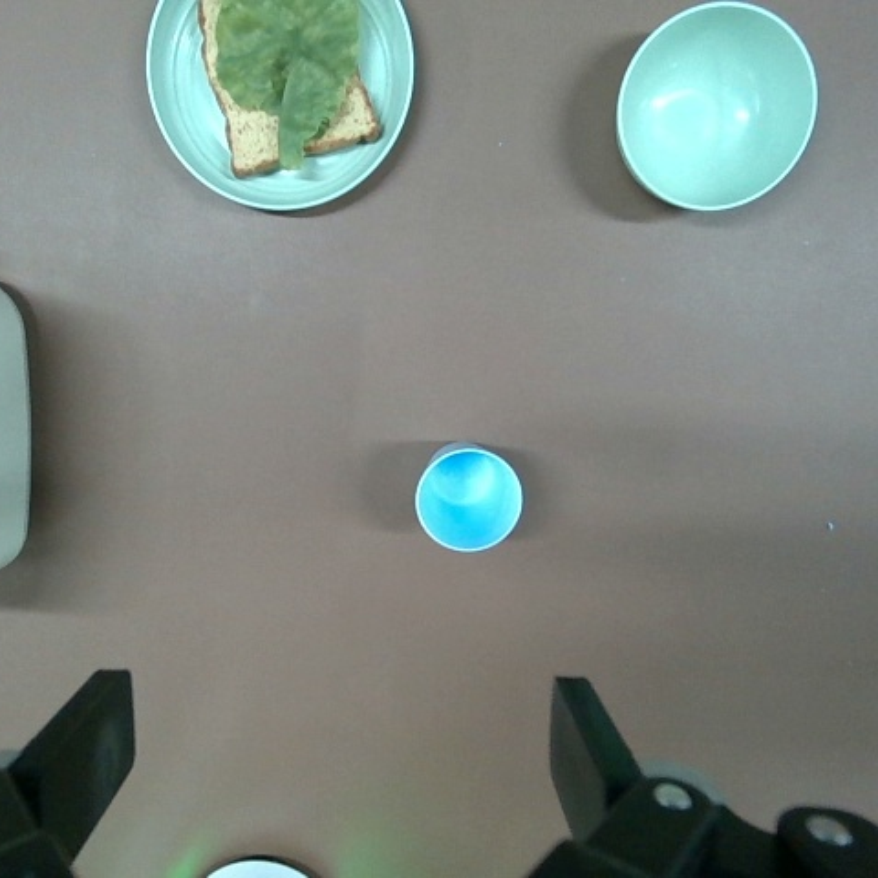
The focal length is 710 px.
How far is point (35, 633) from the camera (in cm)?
64.0
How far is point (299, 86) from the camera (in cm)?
50.4
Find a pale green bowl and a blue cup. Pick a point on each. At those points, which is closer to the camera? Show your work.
Pale green bowl: pixel (717, 99), depth ≈ 52.4 cm
Blue cup: pixel (469, 498), depth ≈ 58.6 cm
Compare the depths: 52.4 < 58.6
Closer to the camera: pale green bowl
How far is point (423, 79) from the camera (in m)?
0.538
